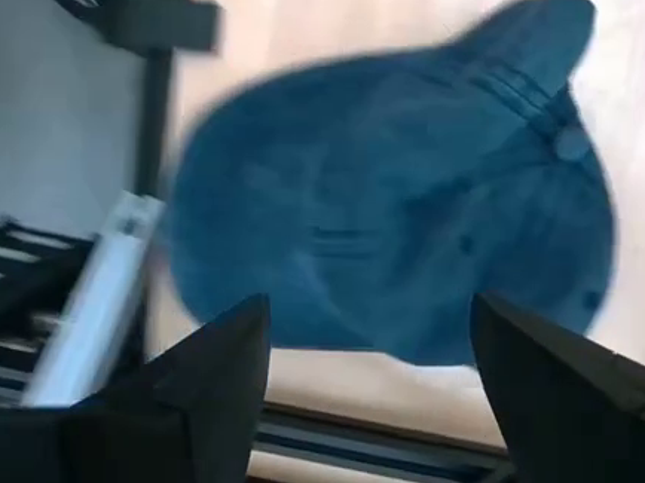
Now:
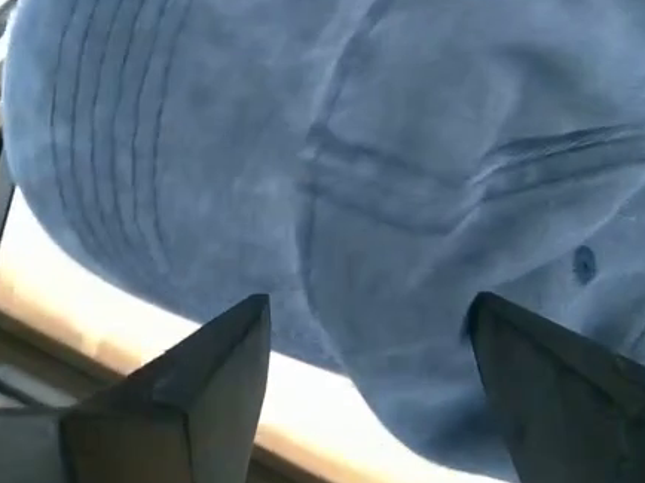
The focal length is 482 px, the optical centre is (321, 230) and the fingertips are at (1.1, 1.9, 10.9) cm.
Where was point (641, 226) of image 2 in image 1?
[493, 215]
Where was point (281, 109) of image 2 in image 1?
[293, 221]
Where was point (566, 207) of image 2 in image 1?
[445, 221]
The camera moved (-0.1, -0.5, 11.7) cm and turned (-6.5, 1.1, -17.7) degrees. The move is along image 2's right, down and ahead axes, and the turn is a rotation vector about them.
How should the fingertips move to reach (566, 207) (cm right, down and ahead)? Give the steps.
Same point in image 1: (445, 221)
Lens distortion: small
Corrected for the turn = (445, 221) rotated by (6.5, -1.1, 17.7) degrees = (441, 204)
Shift in x = 441 - 566 = -125 px
Pixels from centre = 441 - 321 = 120 px
Depth = (focal length * move right - pixels from centre * move ahead) / shift = (482 * (-0.1) - 120 * 11.7) / (-125) = (-48.2 - 1404) / (-125) = -1452.2 / (-125) = 11.6 cm
Right of the camera = (x - centre x) * depth / focal length = (566 - 321) * 11.6 / 482 = 5.9 cm
Down from the camera = (y - centre y) * depth / focal length = (207 - 230) * 11.6 / 482 = -0.6 cm
From the fingertips = (right, down, depth) - fingertips = (5.9, -0.6, 11.6) - (1.1, 1.9, 10.9) = (4.8, -2.5, 0.7) cm
If I closed now, would that point be between the fingertips? no
